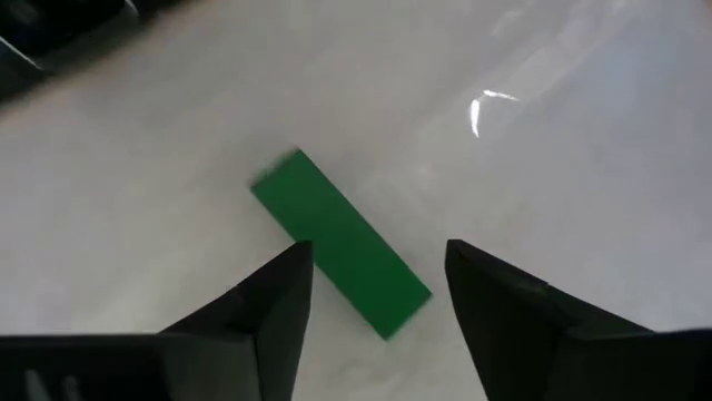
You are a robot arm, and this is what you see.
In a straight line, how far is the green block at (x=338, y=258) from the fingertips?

0.9 inches

